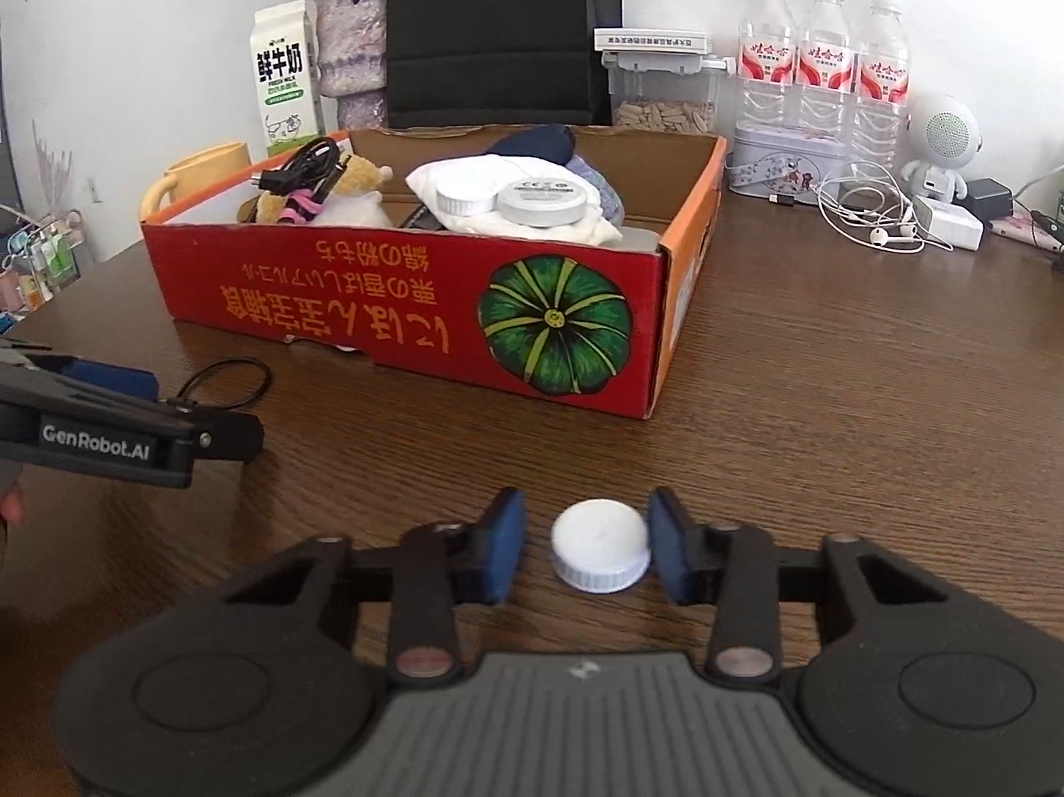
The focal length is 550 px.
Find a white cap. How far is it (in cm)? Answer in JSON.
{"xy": [601, 545], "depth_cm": 13.9}
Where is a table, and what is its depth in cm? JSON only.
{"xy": [879, 432], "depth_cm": 20.5}
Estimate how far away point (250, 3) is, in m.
0.630
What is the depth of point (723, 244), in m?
0.367
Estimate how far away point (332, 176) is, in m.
0.290
